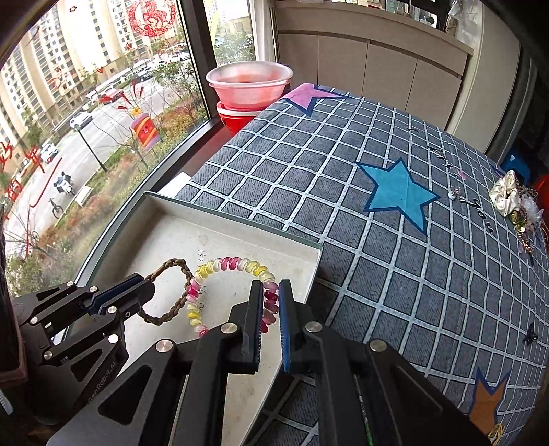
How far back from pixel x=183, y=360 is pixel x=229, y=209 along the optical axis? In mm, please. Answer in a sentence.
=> I'd say 176 millimeters.
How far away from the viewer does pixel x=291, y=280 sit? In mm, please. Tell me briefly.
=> Approximately 187 millimeters.
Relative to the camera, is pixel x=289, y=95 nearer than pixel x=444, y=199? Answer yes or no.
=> no
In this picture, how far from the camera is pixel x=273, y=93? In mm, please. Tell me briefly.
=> Close to 770 millimeters.
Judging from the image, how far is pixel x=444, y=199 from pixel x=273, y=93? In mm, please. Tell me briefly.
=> Looks like 815 millimeters.
